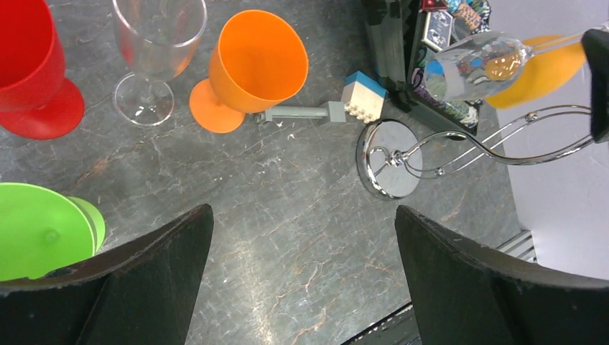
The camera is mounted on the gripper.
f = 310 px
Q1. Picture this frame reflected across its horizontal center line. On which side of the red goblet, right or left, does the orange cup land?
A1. Right

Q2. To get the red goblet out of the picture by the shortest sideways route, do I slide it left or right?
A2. Left

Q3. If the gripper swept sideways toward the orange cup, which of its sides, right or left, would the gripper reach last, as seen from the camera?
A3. Left

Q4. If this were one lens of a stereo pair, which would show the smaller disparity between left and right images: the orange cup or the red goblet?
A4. The orange cup

